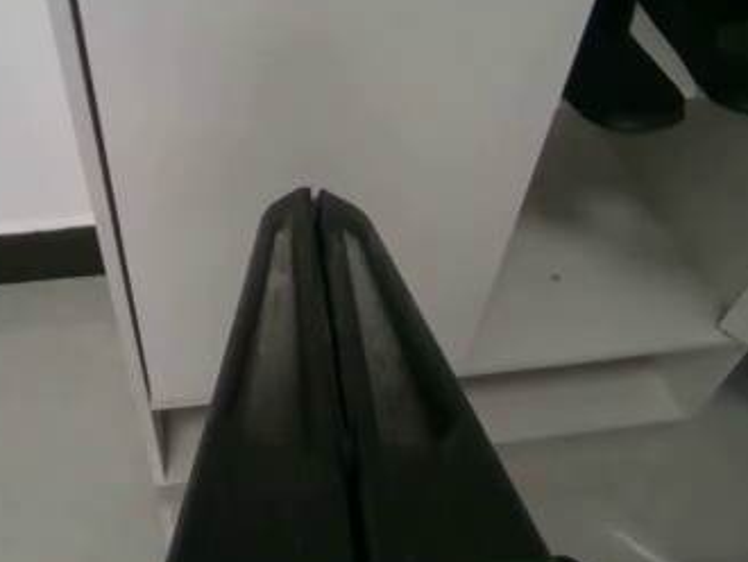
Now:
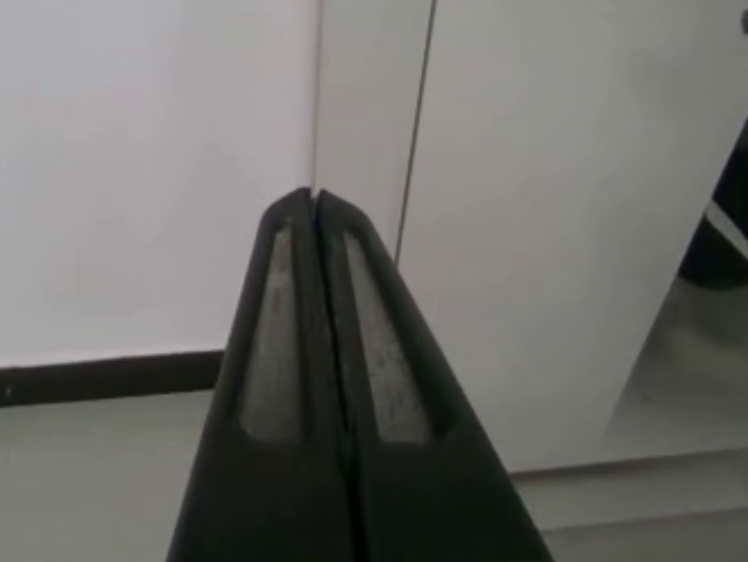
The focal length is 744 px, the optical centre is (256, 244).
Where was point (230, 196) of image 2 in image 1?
out of view
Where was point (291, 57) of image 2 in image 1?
out of view
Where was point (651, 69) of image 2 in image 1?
out of view
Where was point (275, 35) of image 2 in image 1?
out of view
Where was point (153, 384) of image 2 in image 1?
out of view
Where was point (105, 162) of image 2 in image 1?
out of view
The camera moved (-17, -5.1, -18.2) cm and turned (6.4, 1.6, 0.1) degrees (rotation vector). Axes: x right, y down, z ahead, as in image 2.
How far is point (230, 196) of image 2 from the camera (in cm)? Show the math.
Same point in image 1: out of view, so can't triangulate
Depth by eye ≈ 66.8 cm
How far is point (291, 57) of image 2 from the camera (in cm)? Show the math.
Same point in image 1: out of view, so can't triangulate
Depth by eye ≈ 59.9 cm
